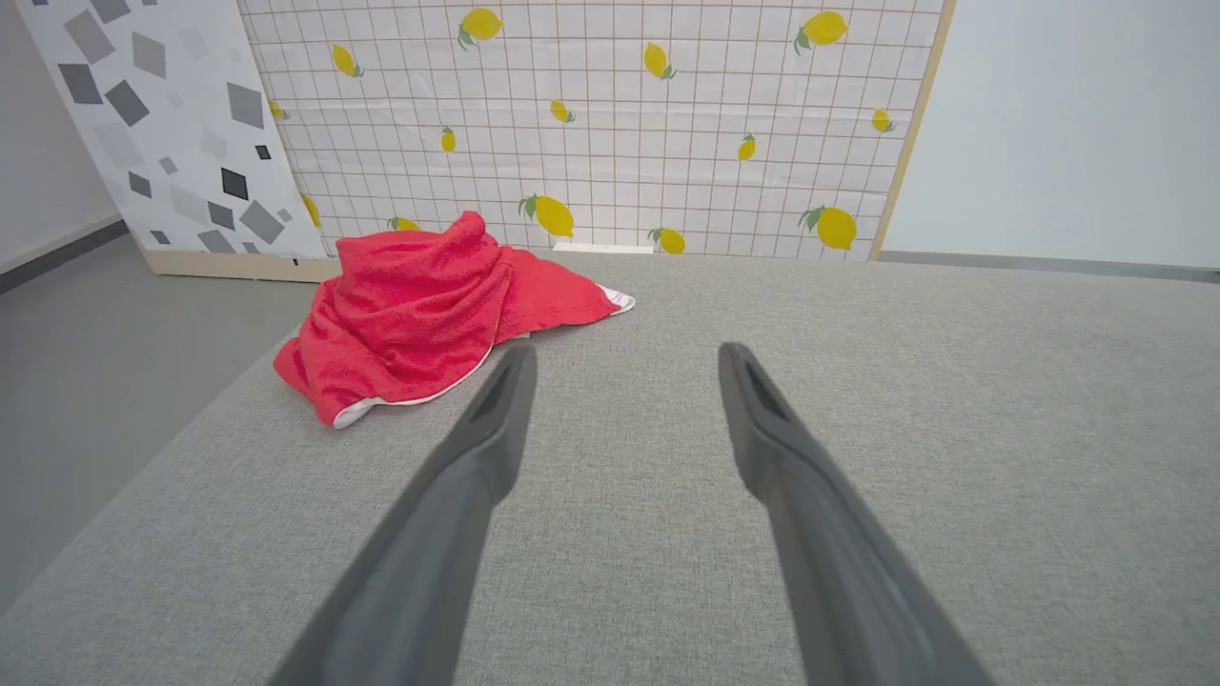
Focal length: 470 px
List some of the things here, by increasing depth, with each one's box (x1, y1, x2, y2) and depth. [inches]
- red cloth: [274, 212, 619, 428], 11.9 in
- lemon print panel: [794, 10, 848, 54], 29.6 in
- lemon print panel: [643, 42, 677, 80], 31.9 in
- white patterned panel: [239, 0, 941, 259], 33.4 in
- lemon print panel: [799, 206, 857, 251], 36.8 in
- white patterned panel: [17, 0, 325, 256], 37.1 in
- lemon print panel: [648, 228, 685, 254], 39.0 in
- lemon print panel: [518, 194, 574, 238], 39.2 in

